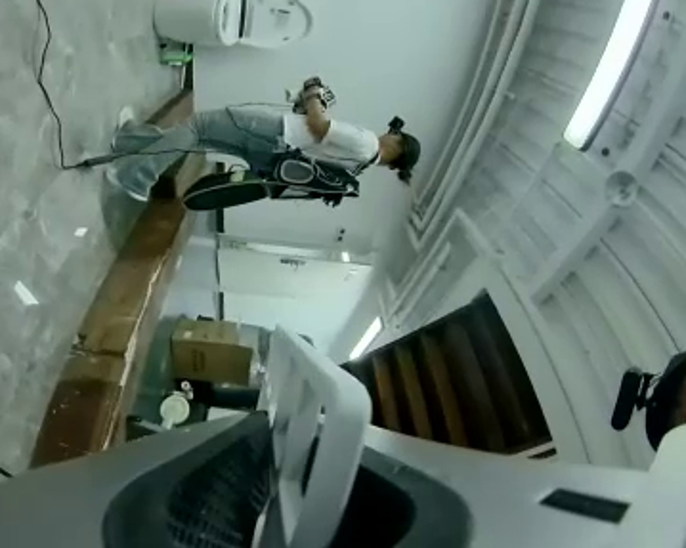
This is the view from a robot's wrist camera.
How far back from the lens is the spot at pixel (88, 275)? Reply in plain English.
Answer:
Maybe 1.00 m.
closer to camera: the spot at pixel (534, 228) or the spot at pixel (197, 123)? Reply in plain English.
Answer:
The spot at pixel (197, 123) is the nearer one.
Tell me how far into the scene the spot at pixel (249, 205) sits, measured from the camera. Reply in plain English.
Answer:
Around 3.04 m.
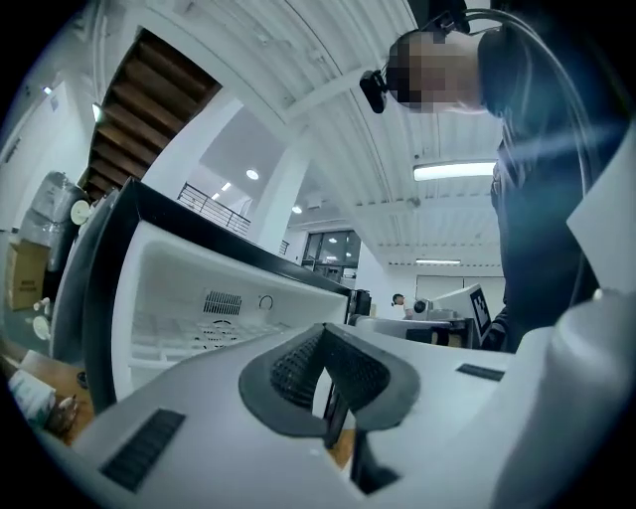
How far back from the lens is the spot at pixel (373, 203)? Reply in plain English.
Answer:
Maybe 2.64 m.
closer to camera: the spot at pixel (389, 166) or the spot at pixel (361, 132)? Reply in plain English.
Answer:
The spot at pixel (361, 132) is the nearer one.
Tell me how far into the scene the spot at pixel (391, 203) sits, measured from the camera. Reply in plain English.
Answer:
Around 2.45 m.
